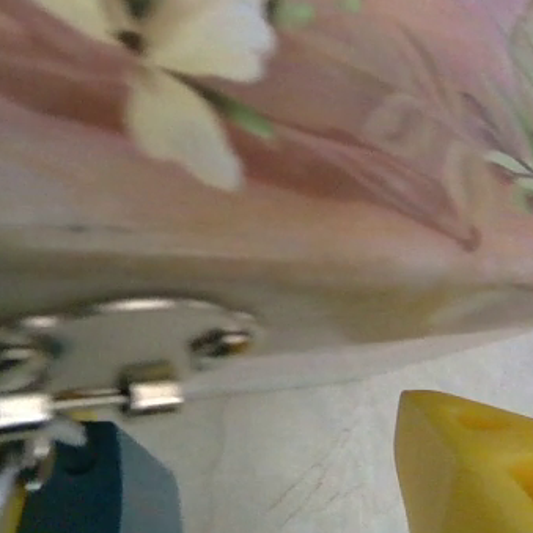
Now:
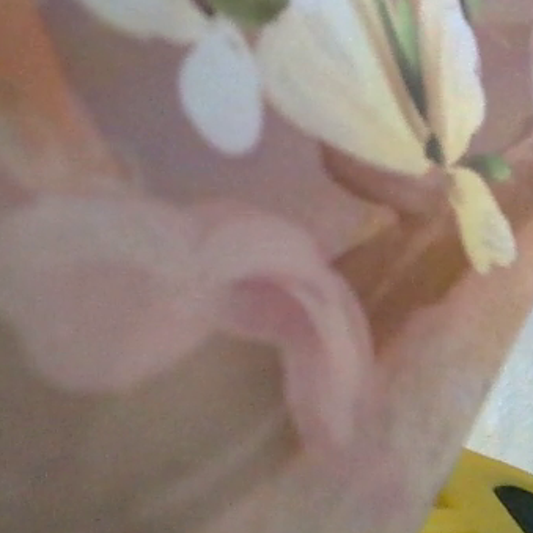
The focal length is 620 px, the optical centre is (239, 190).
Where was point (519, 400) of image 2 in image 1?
out of view
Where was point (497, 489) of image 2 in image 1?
on the gripper
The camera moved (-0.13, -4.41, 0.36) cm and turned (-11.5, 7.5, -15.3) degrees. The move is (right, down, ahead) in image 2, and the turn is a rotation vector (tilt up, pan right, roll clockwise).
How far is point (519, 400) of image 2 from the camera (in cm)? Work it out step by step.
In image 1: out of view, so can't triangulate
Depth by eye: about 32.2 cm
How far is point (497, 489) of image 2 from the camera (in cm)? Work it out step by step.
In image 1: it moves with the camera, so can't triangulate
Depth by eye: about 6.2 cm
